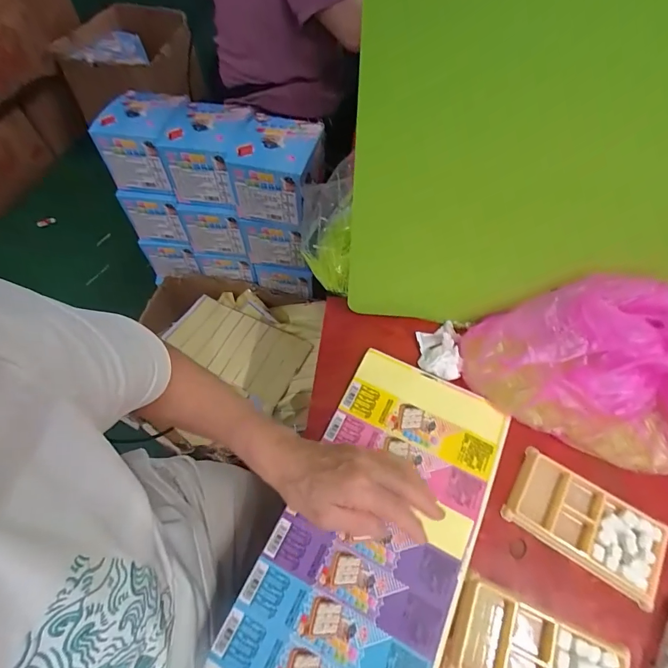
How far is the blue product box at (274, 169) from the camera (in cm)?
79.3
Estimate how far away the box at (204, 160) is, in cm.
83.8
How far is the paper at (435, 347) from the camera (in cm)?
46.2
